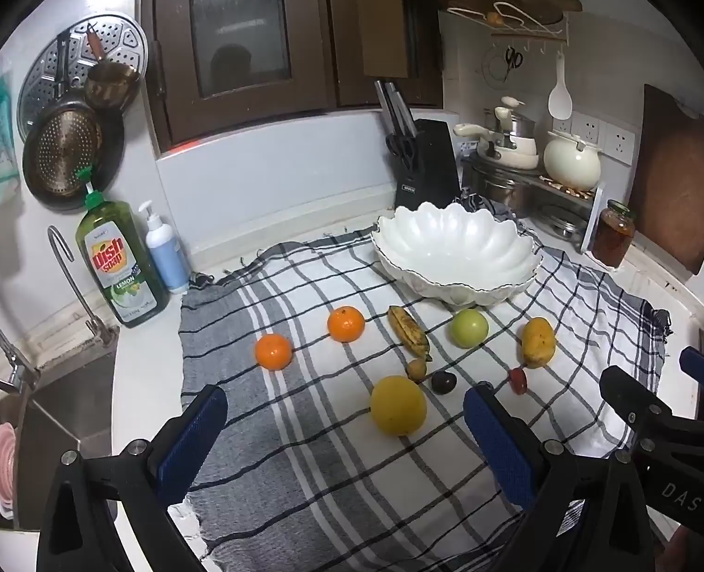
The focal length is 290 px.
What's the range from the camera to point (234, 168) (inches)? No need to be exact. ~20 inches
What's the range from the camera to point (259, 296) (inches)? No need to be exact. ~18 inches
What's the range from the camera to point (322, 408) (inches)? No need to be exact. ~11 inches
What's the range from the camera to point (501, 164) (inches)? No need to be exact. ~24 inches
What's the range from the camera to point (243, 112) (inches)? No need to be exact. ~19 inches
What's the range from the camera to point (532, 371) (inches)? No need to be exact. ~12 inches
